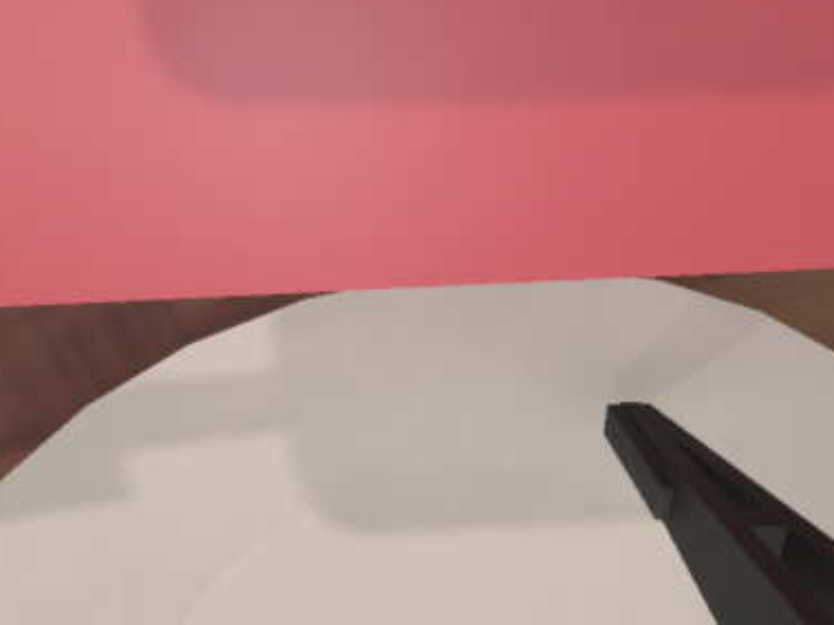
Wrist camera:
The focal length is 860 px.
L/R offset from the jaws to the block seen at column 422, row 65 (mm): 19 to the right
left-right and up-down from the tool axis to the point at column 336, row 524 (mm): 16 to the right; 25 down
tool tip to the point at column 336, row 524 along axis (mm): 8
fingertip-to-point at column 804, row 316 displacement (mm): 92 to the right; 7 up; 18 forward
